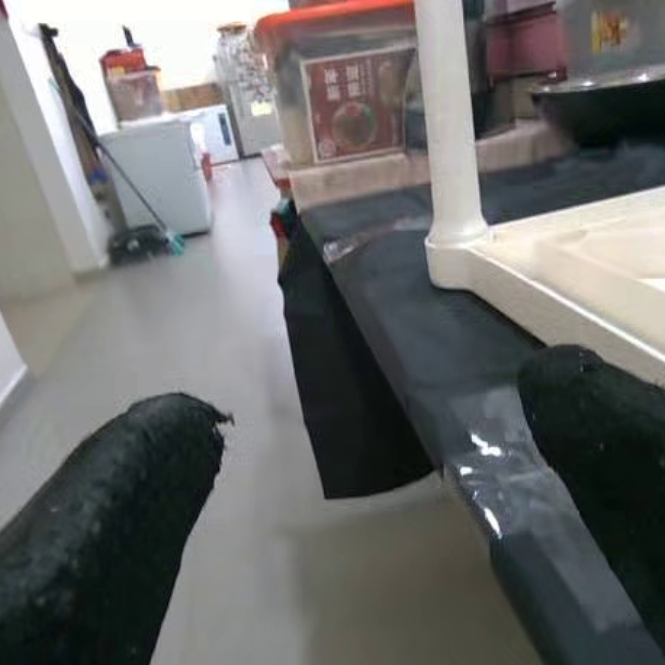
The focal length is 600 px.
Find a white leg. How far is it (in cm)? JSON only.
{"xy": [460, 225], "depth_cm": 45.2}
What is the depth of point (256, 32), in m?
1.12
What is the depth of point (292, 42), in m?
1.12
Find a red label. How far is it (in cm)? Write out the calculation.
Position in the image: (355, 90)
Opposite edges: (310, 112), (403, 99)
Size in the image = √((403 - 310)² + (112 - 99)²) = 94 px
Actual size ≈ 18.6 cm
Distance from the camera = focal length · actual size / size in the image = 600 · 18.6 / 94 = 118.7 cm
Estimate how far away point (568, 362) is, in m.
0.10
